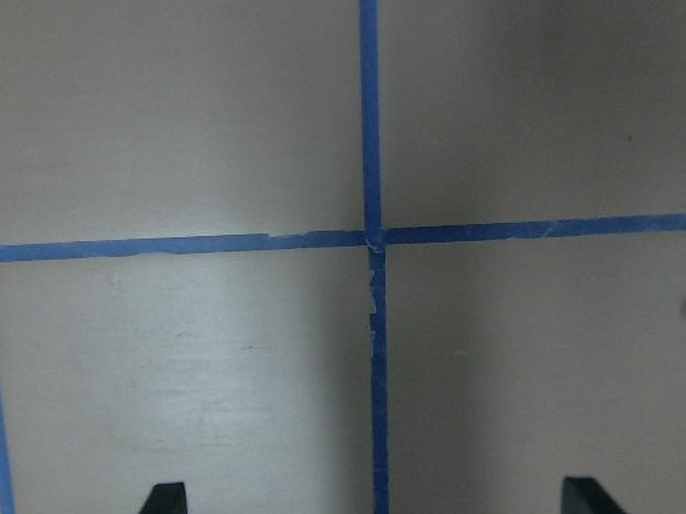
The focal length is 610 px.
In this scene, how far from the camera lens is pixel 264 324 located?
37.3cm

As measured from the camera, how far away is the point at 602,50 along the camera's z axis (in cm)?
35.6

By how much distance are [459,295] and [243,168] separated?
151 millimetres

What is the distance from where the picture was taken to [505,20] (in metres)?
0.35

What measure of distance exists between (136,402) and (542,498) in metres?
0.27

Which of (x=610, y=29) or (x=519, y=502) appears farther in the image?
(x=519, y=502)

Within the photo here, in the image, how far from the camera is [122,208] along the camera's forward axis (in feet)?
1.18

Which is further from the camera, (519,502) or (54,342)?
(519,502)

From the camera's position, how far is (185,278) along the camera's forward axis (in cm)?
36.8

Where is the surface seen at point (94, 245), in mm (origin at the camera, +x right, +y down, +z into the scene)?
(-149, -7, 362)

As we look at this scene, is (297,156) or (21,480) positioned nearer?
(297,156)

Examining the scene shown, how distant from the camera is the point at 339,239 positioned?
367mm

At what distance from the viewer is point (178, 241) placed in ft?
1.19

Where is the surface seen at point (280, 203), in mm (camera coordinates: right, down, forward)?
(-37, -32, 363)

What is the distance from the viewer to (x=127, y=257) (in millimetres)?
364

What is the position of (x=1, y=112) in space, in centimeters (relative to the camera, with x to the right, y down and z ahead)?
(-19.7, -8.4, 34.9)

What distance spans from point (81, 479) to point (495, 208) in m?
0.31

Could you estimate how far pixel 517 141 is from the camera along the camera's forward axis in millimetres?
362

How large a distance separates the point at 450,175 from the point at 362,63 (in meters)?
0.08

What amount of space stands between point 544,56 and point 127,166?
249mm

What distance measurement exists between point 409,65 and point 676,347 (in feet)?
0.78
